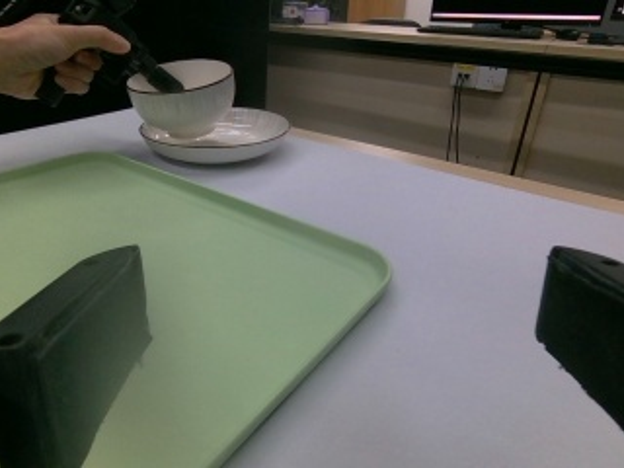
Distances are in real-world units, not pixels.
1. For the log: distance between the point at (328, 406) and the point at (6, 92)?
about 16.5 inches
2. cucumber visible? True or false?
false
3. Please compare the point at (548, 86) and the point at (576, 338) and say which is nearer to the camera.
the point at (576, 338)
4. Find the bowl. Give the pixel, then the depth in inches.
(186, 92), 16.4 inches
